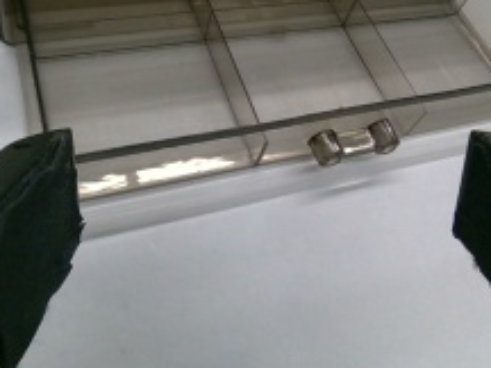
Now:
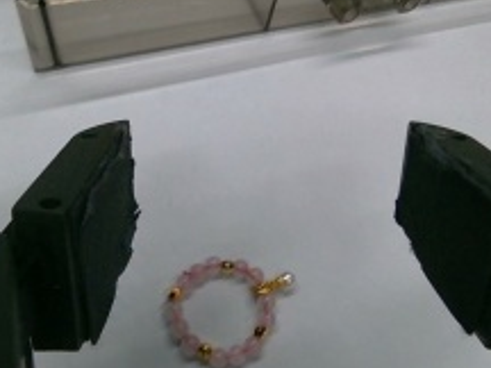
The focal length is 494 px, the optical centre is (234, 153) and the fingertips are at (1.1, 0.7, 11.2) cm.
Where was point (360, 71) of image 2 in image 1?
[340, 209]
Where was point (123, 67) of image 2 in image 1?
[121, 203]
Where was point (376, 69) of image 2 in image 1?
[355, 207]
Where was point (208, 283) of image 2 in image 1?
out of view
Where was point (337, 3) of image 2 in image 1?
[321, 150]
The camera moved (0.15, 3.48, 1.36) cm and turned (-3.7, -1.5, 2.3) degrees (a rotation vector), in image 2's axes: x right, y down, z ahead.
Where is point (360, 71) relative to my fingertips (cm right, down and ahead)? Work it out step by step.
Match in image 1: (340, 209)
Lens distortion: small
Corrected for the turn = (340, 209) rotated by (3.7, 1.5, -2.3) degrees = (355, 173)
Parallax in y = 173 − 71 = 102 px
Pixels from centre = 173 − 153 = 20 px
Depth = (focal length × move down − pixels from centre × move ahead) / parallax = (494 × 3.48 − 20 × 1.36) / 102 = (1719.12 − 27.2) / 102 = 1691.92 / 102 = 16.6 cm
Right of the camera = (x − centre x) × depth / focal length = (360 − 234) × 16.6 / 494 = 4.2 cm
Down from the camera = (y − centre y) × depth / focal length = (71 − 153) × 16.6 / 494 = -2.8 cm
Offset = (right, down, depth) − fingertips = (4.2, -2.8, 16.6) − (1.1, 0.7, 11.2) = (3.1, -3.5, 5.4) cm
If I closed now, would that point be between the fingertips? no
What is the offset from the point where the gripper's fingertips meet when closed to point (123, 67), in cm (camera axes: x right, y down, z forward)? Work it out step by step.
Match in image 1: (121, 203)
Lens distortion: small
Corrected for the turn = (121, 203) rotated by (3.7, 1.5, -2.3) degrees = (136, 175)
Parallax in y = 175 − 67 = 108 px
Pixels from centre = 175 − 153 = 22 px
Depth = (focal length × move down − pixels from centre × move ahead) / parallax = (494 × 3.48 − 22 × 1.36) / 108 = (1719.12 − 29.92) / 108 = 1689.2 / 108 = 15.6 cm
Right of the camera = (x − centre x) × depth / focal length = (123 − 234) × 15.6 / 494 = -3.5 cm
Down from the camera = (y − centre y) × depth / focal length = (67 − 153) × 15.6 / 494 = -2.7 cm
Offset = (right, down, depth) − fingertips = (-3.5, -2.7, 15.6) − (1.1, 0.7, 11.2) = (-4.6, -3.4, 4.4) cm
If I closed now, would that point be between the fingertips? no
